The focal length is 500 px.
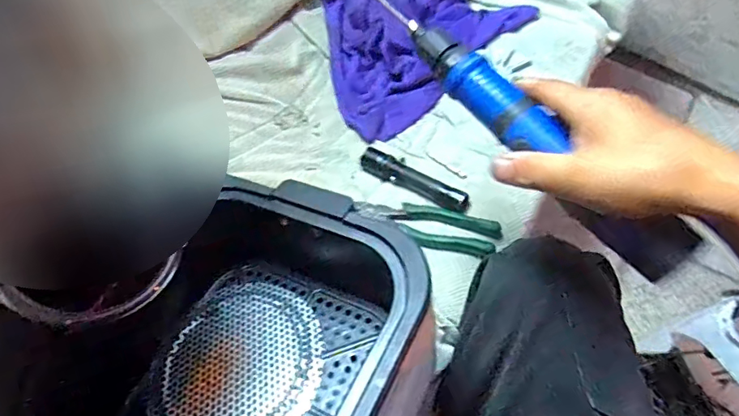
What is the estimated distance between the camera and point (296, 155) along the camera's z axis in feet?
2.250

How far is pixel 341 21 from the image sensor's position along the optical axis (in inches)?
28.64

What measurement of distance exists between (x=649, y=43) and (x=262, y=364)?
1.116 meters

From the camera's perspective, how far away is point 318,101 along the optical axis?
72.1 cm

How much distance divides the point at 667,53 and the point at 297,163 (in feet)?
2.940

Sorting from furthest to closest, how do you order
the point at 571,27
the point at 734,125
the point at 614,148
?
the point at 734,125 > the point at 571,27 > the point at 614,148

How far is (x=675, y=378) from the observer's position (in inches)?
33.01

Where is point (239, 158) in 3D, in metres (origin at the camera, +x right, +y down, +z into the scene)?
(-0.174, -0.066, 0.653)

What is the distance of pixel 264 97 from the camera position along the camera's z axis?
2.288 feet

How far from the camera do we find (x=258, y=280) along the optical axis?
0.512 m

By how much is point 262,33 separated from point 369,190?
0.935 ft

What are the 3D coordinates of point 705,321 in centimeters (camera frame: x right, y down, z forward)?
(41.1, 13.9, 62.6)

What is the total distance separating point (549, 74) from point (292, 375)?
50.5cm

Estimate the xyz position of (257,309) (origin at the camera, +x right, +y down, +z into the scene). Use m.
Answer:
(-0.112, 0.100, 0.490)

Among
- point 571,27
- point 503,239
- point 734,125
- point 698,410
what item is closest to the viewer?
point 503,239

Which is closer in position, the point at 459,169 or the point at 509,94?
the point at 509,94

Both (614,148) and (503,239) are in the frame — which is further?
(503,239)

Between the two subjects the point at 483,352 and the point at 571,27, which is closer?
the point at 483,352

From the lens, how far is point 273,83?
0.709 metres

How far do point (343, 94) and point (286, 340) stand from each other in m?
0.386

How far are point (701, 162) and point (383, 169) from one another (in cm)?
38.7

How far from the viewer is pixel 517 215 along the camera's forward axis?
23.35 inches

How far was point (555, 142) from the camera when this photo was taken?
1.233ft
